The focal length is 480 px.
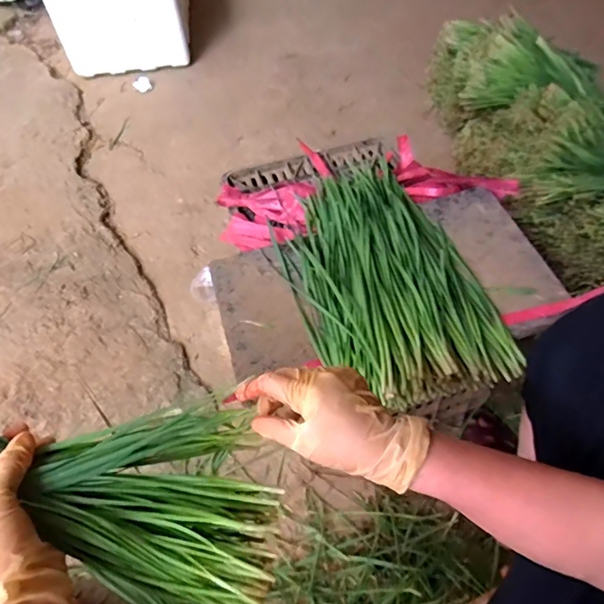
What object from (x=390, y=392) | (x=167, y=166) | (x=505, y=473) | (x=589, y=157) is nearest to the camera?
(x=505, y=473)

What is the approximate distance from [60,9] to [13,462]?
151.6 cm

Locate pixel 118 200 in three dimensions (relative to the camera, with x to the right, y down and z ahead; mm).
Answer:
(-461, -255, 1214)

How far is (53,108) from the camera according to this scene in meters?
1.408

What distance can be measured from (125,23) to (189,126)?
1.260 ft

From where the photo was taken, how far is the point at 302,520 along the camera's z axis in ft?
2.546

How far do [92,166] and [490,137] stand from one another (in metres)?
0.997

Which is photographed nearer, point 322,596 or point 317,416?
point 317,416

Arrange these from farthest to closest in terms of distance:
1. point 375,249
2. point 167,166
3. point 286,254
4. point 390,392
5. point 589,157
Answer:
point 167,166 > point 589,157 > point 286,254 > point 375,249 > point 390,392

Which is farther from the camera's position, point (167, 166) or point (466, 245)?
point (167, 166)

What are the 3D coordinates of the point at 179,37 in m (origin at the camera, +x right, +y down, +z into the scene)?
(-0.379, -0.822, 1.503)

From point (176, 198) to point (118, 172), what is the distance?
19.3 centimetres

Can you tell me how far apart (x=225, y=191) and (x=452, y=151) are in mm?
749

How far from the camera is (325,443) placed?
0.361 metres

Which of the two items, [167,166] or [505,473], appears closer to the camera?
[505,473]

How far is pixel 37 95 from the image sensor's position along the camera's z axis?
4.744ft

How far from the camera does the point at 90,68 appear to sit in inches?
60.15

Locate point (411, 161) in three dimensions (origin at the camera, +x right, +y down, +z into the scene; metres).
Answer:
(0.187, -0.240, 0.830)

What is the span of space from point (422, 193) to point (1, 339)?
2.649ft

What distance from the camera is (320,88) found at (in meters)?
1.442

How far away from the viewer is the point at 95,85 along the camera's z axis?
4.994ft

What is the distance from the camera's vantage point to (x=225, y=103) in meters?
1.449

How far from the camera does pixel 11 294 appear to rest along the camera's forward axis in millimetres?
978
